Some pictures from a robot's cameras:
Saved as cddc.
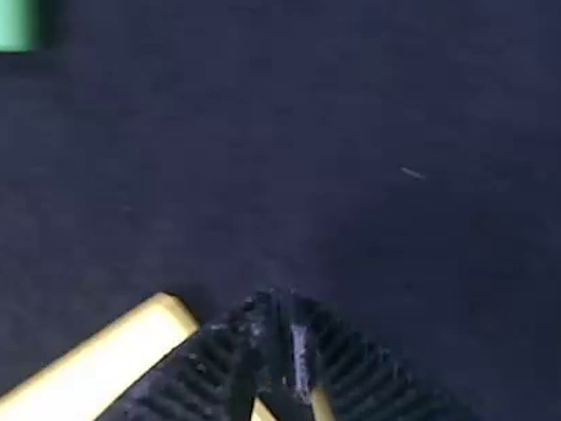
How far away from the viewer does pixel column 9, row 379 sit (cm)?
14 cm
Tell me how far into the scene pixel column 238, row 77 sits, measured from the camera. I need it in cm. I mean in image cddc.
13 cm
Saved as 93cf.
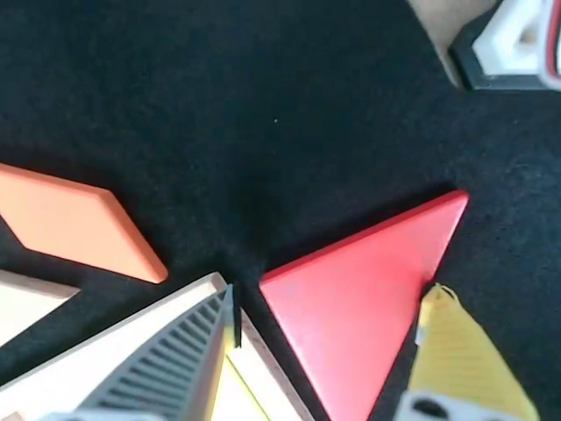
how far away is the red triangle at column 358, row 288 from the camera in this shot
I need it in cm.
13 cm
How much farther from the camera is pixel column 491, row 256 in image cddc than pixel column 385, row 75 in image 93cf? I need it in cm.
3 cm
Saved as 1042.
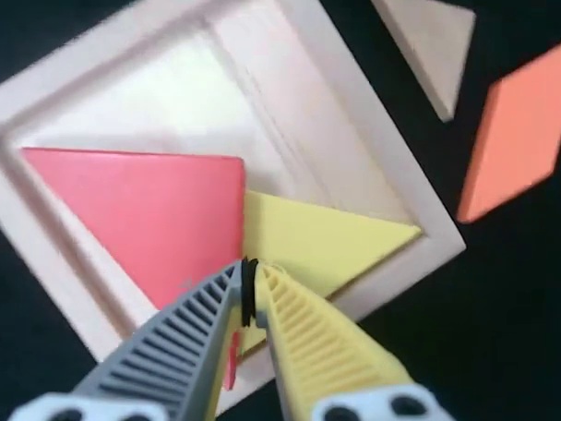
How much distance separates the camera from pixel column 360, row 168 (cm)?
15 cm
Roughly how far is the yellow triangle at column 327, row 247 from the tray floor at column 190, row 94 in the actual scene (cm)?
7 cm
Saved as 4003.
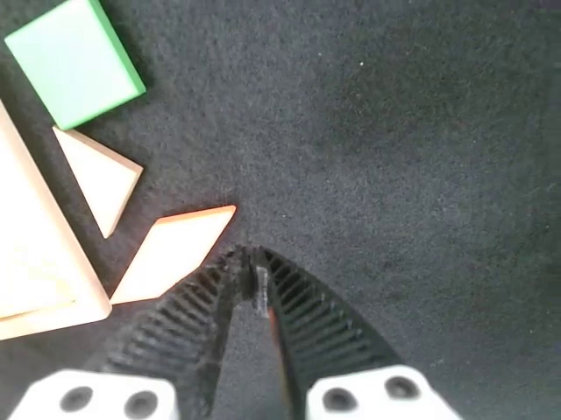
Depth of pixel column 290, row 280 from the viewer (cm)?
11 cm
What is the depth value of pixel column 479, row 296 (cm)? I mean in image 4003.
18 cm
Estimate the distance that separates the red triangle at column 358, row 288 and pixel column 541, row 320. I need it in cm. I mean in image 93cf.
6 cm
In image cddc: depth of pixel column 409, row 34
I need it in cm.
13 cm
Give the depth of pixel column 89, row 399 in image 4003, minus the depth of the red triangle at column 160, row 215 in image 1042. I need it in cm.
-6 cm
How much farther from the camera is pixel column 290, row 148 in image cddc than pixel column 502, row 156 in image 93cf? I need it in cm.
2 cm
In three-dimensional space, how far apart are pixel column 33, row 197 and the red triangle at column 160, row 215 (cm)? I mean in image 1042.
4 cm
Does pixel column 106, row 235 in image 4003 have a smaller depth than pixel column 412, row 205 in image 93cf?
No
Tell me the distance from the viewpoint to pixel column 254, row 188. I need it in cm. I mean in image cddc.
13 cm
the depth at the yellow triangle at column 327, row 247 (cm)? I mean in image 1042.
14 cm
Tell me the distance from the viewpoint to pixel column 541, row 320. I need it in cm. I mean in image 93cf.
12 cm
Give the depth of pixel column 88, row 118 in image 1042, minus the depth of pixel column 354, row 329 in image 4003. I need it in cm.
4 cm
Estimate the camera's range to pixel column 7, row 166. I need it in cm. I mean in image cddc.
13 cm
